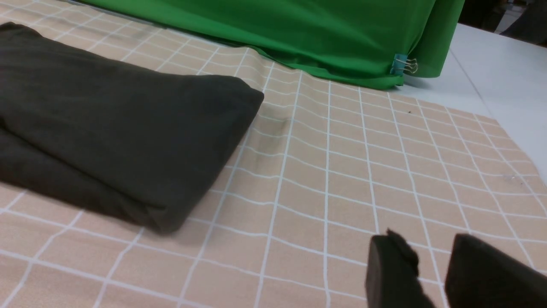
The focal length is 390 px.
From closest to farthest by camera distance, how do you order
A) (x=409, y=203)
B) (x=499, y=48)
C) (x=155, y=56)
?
(x=409, y=203) < (x=155, y=56) < (x=499, y=48)

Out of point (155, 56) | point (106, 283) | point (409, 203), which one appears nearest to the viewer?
point (106, 283)

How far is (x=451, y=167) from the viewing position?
0.46 m

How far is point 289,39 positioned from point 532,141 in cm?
38.8

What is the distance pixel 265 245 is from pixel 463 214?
21.9 cm

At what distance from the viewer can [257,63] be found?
58.9cm

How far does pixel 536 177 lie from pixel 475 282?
0.46 meters

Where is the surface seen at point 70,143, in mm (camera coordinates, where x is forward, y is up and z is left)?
(328, 13, 171)

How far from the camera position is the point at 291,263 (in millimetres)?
291

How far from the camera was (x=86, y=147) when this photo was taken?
1.083 feet

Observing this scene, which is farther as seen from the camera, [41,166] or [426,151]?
[426,151]

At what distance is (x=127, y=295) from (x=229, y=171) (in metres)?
0.15

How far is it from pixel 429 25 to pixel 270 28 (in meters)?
0.24

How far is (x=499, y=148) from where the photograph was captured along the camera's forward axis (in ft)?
1.73

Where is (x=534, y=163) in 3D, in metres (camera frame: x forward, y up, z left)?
(0.511, -0.007, -0.344)

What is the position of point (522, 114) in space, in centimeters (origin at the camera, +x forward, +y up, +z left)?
(63.9, 7.1, -41.1)

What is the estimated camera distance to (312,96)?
1.780ft

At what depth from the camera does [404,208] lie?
1.250 ft

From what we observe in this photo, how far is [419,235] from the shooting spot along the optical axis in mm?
354

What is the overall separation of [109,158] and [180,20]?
36.3 centimetres

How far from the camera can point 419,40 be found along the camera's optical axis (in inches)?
23.55

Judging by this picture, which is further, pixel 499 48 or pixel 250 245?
pixel 499 48

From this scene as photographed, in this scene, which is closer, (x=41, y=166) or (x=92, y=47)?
(x=41, y=166)
